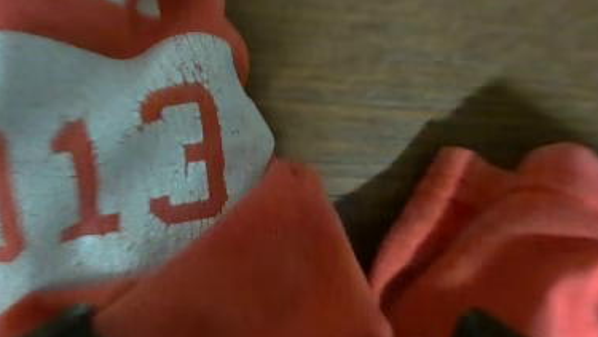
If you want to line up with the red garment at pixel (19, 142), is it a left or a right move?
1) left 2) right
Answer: 1) left
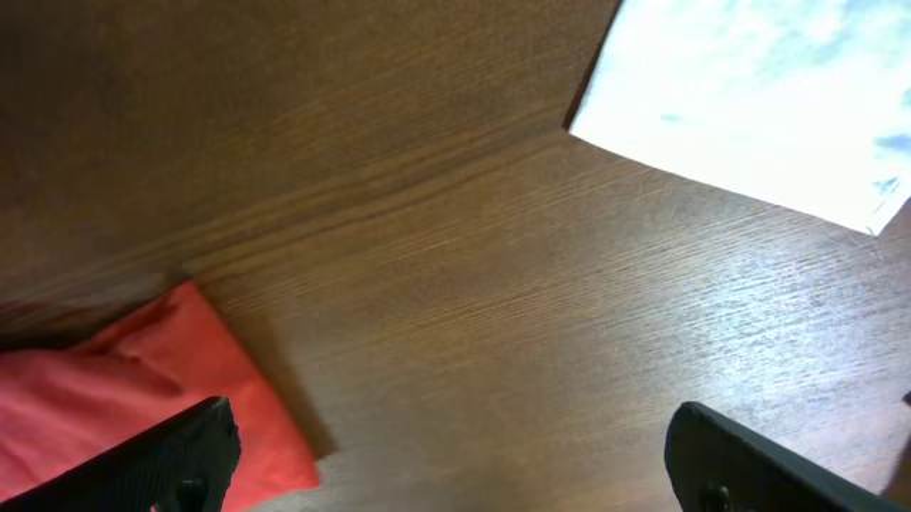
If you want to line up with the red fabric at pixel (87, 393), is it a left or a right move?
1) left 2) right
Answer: 1) left
